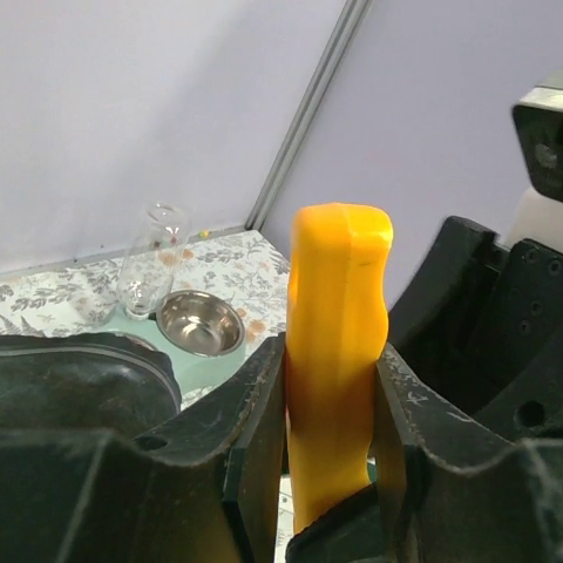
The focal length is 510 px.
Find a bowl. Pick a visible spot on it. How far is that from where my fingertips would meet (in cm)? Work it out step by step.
Where the fingertips would meet: at (329, 350), depth ≈ 14.9 cm
Bowl: at (201, 325), depth ≈ 78.8 cm
Forward = object depth - fingertip depth = 78.8 - 14.9 = 63.9 cm
Right of the fingertips ≈ -20.9 cm
Down from the fingertips ≈ 4.2 cm
Straight-line distance = sqrt(forward^2 + right^2 + down^2) = sqrt(63.9^2 + (-20.9)^2 + 4.2^2) = 67.4 cm
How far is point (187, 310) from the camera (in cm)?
77.5
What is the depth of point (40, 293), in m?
0.724
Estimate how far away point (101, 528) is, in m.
0.036
